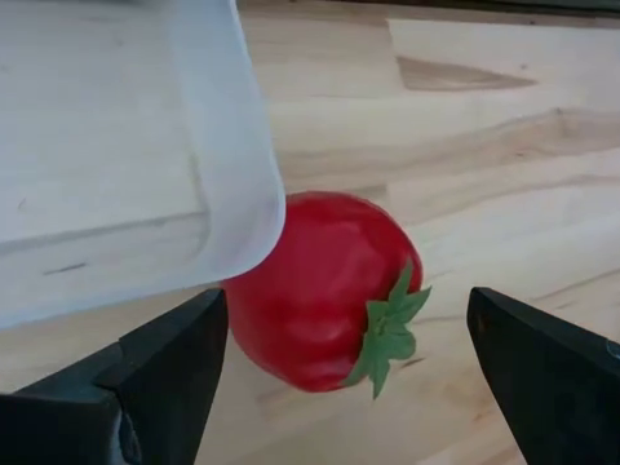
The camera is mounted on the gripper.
- depth of point (506, 137)
Give it in inches. Roughly is fine.
= 10
- Depth order question: does the red tomato near (326, 291) come after point (291, 145) going away from the camera? Write 1 for yes and 0 for no.
= 0
- What is the depth separation between point (260, 428) and point (273, 35), the farther of the two (inches)? Roughly is fine.
= 1
- Give me the depth of point (186, 370). Give it in inches. Roughly is fine.
= 3
- Can you tell how far point (441, 123) is from the camera (inches)? Roughly is fine.
= 9
